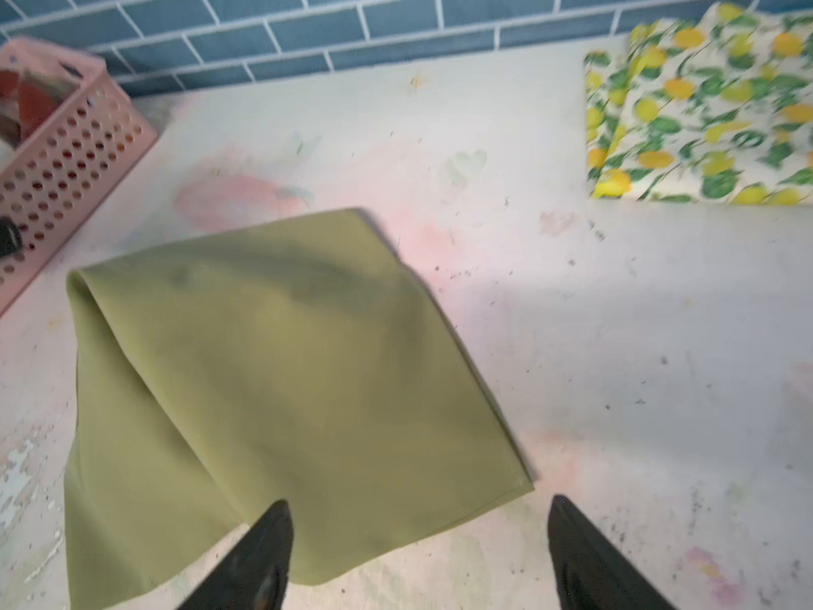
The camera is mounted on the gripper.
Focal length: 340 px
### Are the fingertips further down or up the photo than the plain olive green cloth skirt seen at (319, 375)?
Down.

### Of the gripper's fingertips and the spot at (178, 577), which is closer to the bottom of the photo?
The spot at (178, 577).

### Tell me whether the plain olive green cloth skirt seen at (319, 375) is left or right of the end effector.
Left.

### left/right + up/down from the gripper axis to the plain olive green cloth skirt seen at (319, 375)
0.062 m to the left / 0.051 m down.

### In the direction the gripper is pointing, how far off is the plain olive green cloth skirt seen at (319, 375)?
0.132 m.

